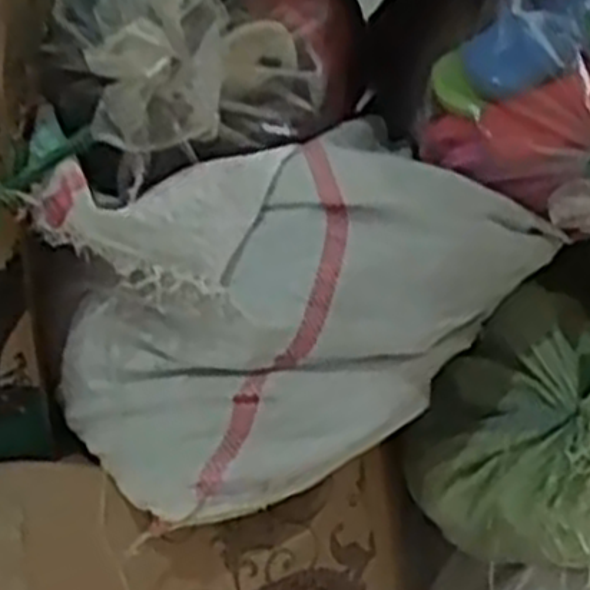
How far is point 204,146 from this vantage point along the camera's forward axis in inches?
33.28

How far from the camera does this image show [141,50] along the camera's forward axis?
0.781m

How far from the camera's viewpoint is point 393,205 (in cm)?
88.8

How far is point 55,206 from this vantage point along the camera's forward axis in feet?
2.768

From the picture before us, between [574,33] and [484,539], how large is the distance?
1.499ft

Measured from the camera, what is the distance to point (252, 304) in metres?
0.849

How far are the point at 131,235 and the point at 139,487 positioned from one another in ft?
0.676

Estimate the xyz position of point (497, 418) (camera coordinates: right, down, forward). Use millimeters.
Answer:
(180, 110, 986)

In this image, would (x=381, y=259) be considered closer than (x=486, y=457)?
Yes

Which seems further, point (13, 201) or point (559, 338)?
point (559, 338)

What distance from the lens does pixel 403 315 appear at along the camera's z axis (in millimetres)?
889

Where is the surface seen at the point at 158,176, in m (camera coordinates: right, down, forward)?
(-0.100, -0.087, 0.837)

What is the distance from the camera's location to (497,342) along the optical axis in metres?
1.059

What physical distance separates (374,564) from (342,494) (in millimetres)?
92

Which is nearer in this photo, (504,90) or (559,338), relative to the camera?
(504,90)

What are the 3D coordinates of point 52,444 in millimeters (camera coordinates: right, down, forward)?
(-205, 127, 958)

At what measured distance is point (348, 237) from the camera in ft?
2.845

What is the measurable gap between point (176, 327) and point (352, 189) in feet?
0.571

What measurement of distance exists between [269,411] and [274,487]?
0.065m

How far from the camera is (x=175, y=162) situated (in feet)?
2.756

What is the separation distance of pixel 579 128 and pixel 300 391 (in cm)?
30.4
